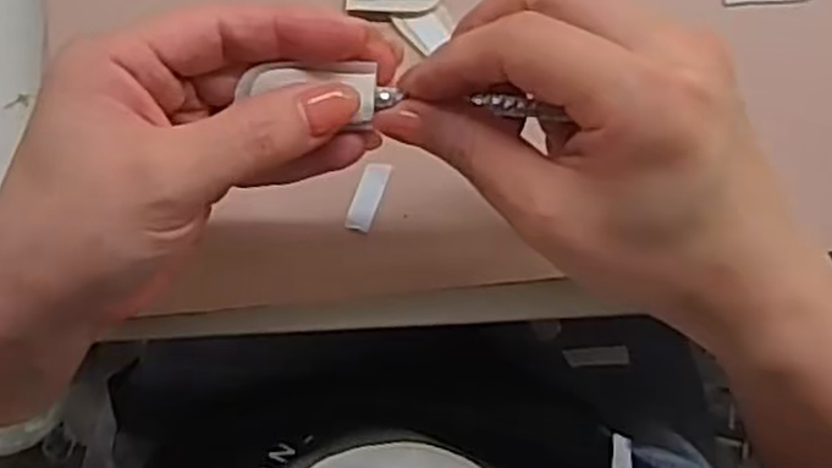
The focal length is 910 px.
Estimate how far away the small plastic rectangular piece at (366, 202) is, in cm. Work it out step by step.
Endpoints: (381, 163), (355, 231)
Physical size ≈ 2.8 cm
Apparent size = √((381 − 355)² + (231 − 163)²) = 73 px
Depth = focal length × physical size / apparent size = 910 × 2.8 / 73 = 34.9 cm
